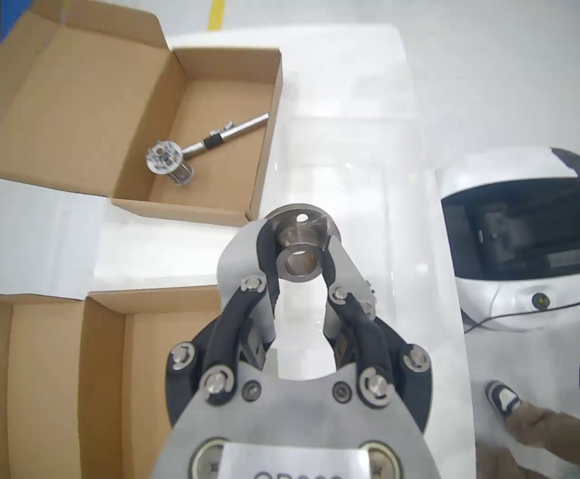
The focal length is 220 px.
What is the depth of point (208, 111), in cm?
41.6
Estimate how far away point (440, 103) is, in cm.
108.9
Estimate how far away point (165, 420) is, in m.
0.29
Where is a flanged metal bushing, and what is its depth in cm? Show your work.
Pixel: (302, 228)
Edges: (298, 203), (314, 278)
Apparent size = √((314 - 298)² + (278 - 203)²) = 77 px
Actual size ≈ 4.8 cm
Depth = focal length × actual size / apparent size = 220 × 4.8 / 77 = 13.7 cm
